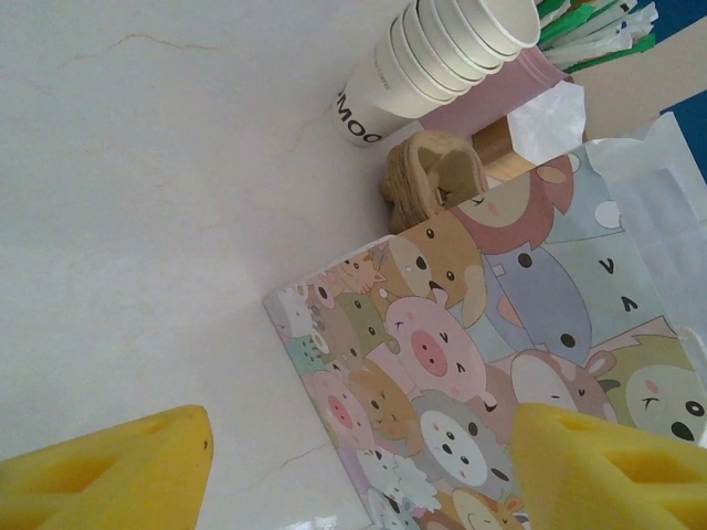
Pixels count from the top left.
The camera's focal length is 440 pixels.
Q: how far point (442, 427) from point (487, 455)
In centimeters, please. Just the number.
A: 2.8
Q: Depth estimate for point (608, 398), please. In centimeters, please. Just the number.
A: 16.8
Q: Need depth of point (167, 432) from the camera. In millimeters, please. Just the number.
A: 78
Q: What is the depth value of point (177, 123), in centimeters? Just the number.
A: 34.6
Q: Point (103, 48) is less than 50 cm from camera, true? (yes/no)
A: yes
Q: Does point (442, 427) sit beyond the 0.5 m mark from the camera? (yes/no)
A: no
